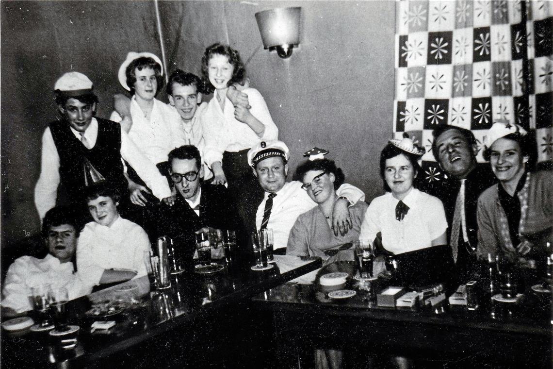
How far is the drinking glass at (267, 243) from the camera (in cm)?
253.9
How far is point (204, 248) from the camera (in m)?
2.729
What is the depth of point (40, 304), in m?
1.885
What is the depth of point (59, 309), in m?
1.739
